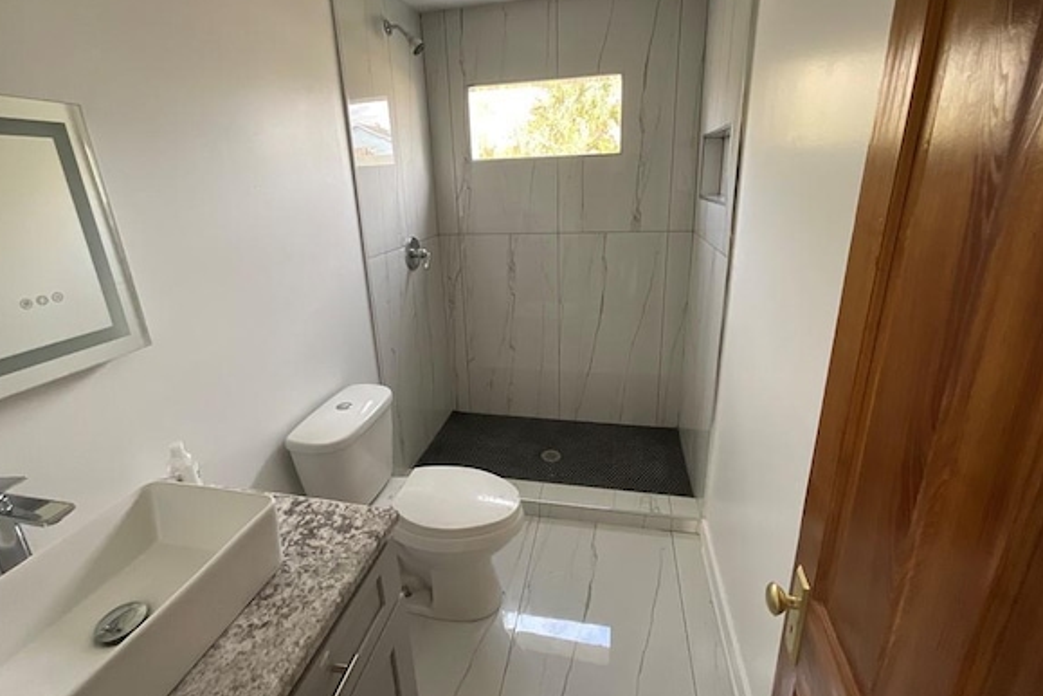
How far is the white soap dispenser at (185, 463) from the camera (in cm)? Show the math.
Edge pixels: (182, 442), (182, 483)
Actual span ≈ 8.7 cm
Apparent span = 483 - 442 = 41 px
Focal length ≈ 480 px
Distance from the camera = focal length · actual span / apparent span = 480 · 8.7 / 41 = 101.9 cm
